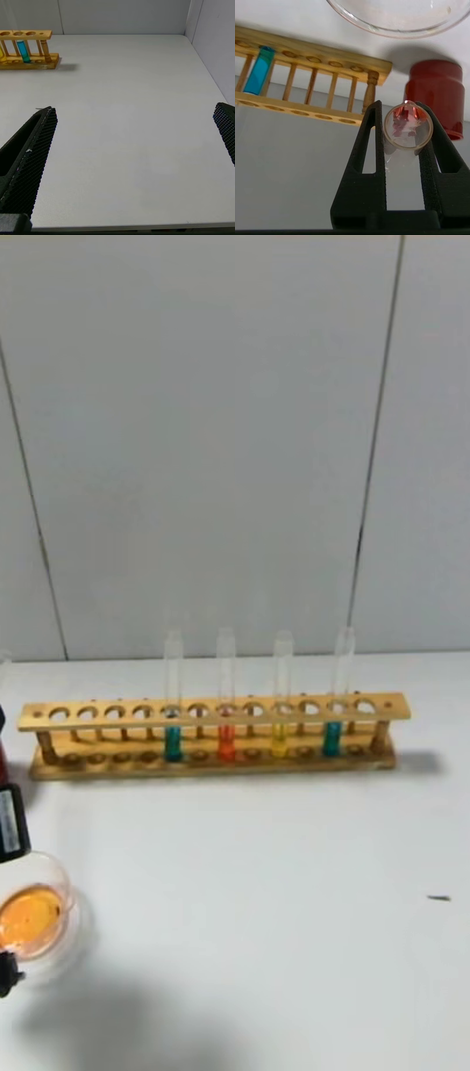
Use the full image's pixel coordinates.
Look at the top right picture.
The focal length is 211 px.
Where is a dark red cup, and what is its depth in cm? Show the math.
Position in the image: (435, 95)
Edge pixels: (404, 98), (464, 100)
Size in the image = √((464 - 404)² + (100 - 98)²) = 60 px
Real size ≈ 7.3 cm
Depth = focal length × real size / size in the image = 211 × 7.3 / 60 = 25.7 cm
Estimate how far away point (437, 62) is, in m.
0.253
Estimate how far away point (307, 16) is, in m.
0.208
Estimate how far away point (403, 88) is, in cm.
36.7
